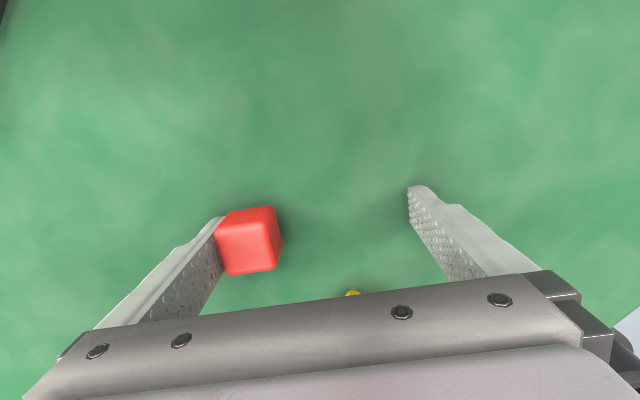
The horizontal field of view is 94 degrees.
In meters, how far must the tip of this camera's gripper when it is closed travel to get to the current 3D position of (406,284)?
0.075

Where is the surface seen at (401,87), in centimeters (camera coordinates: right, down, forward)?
(4.4, -6.0, 16.0)

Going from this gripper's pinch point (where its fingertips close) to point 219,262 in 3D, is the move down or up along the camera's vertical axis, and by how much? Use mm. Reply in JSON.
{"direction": "down", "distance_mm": 22}

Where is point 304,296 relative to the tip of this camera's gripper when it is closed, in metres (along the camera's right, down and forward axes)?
(-0.010, 0.054, 0.019)

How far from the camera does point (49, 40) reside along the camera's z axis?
0.511 feet

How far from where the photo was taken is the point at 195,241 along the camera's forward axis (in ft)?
0.497

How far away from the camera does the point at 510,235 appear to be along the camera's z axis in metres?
0.186

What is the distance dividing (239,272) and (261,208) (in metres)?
0.038

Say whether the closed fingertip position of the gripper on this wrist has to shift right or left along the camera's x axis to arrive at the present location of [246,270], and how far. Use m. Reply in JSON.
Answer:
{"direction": "left", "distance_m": 0.040}

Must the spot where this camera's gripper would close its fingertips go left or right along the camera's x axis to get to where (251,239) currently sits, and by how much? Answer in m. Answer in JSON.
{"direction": "left", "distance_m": 0.035}

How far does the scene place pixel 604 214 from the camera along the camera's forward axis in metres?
0.181

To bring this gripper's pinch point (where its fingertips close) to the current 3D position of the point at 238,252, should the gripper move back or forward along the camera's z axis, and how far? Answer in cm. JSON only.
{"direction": "back", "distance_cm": 2.5}

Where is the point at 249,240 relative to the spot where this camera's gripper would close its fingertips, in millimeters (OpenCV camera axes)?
(-36, 9, -28)

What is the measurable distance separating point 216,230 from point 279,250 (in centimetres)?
3.8

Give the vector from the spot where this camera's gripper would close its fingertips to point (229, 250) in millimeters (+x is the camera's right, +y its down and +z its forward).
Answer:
(-48, 15, -25)

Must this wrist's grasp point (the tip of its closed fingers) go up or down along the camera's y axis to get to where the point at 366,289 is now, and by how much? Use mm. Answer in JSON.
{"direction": "down", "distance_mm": 48}

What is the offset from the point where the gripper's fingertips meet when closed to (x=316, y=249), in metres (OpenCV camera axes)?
(-0.001, 0.020, 0.007)

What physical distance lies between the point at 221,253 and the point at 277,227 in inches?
1.40

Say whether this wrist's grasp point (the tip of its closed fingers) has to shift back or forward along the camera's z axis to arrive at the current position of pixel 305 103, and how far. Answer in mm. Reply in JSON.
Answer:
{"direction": "back", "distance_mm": 22}

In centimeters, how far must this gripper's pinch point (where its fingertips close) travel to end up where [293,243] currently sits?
2.3
